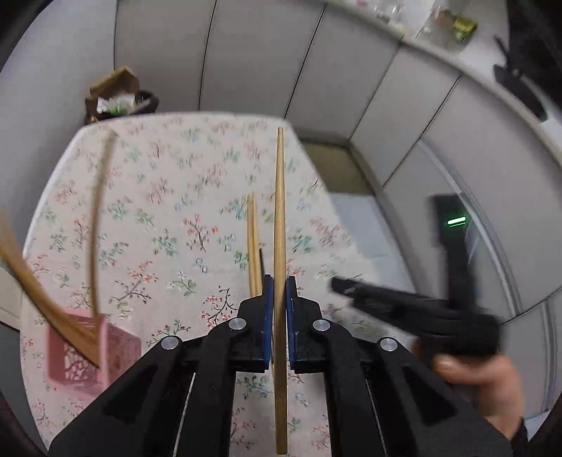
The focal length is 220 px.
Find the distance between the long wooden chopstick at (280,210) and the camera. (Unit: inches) About 5.6 inches.
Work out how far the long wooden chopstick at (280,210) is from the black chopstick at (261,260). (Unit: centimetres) It comes to 17.3 centimetres.
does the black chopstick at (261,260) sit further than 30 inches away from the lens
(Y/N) N.
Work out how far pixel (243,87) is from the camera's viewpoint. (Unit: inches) Maybe 30.3 inches.
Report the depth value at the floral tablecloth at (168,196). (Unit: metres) It's about 0.318 metres away.
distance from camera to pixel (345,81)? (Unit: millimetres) Pixel (345,81) sits about 807 millimetres away.
